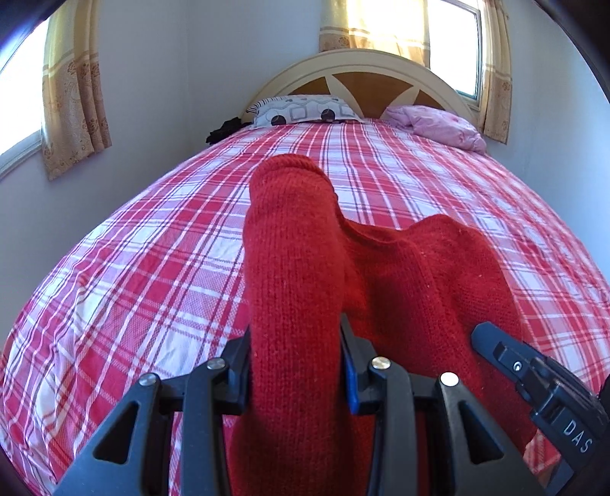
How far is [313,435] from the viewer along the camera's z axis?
0.069m

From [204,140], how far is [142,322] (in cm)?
159.8

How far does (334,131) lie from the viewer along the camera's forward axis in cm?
79.5

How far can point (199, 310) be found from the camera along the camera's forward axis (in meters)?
0.206

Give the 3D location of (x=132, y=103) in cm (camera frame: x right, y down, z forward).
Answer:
(-91.0, -86.1, 80.6)

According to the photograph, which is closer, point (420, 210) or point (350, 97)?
point (420, 210)

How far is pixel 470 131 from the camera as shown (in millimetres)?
797

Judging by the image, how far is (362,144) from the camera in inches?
25.59

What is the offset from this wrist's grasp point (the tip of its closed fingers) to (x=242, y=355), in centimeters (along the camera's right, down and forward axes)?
(-2.2, 0.2, -4.4)

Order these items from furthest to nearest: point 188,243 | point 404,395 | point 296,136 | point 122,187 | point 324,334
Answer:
point 122,187 → point 296,136 → point 188,243 → point 324,334 → point 404,395

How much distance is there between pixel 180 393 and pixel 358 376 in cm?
6.4

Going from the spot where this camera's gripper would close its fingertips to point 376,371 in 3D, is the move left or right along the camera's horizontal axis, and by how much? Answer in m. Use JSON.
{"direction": "right", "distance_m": 0.028}

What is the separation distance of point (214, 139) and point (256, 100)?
1.180ft

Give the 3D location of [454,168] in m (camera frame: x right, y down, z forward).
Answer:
(0.467, -0.282, 0.554)

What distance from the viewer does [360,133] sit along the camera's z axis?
78.4 centimetres

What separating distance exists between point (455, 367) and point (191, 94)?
1.840 meters

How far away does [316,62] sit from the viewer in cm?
98.9

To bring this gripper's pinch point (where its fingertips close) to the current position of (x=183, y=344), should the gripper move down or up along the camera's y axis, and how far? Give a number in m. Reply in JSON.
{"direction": "down", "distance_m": 0.037}

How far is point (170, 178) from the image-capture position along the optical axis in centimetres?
47.2

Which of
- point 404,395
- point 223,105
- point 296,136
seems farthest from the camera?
point 223,105

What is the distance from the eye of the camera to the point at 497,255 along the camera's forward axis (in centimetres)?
25.8

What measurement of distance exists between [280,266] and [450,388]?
0.285 feet

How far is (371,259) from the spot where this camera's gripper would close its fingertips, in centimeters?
6.5

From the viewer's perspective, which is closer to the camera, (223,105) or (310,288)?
(310,288)

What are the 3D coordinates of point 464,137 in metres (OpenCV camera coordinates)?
(0.788, -0.594, 0.802)

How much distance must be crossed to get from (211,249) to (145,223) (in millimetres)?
170

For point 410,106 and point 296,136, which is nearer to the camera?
point 296,136
